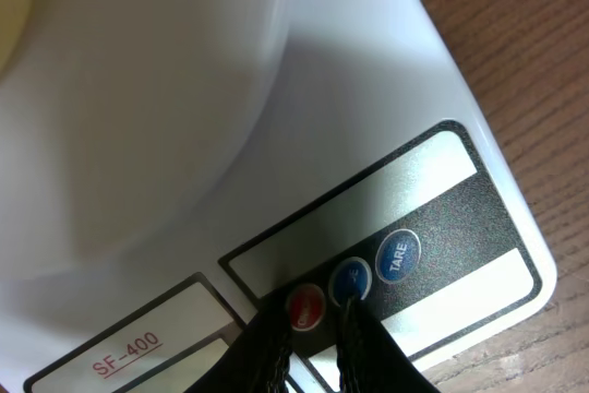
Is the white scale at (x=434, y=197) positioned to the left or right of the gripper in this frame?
Right
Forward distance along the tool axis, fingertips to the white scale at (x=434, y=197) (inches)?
Roughly 0.3 inches
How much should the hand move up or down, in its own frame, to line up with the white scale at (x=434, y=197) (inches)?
Up by 1.3 inches
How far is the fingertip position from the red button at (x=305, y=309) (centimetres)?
Roughly 0.4 centimetres
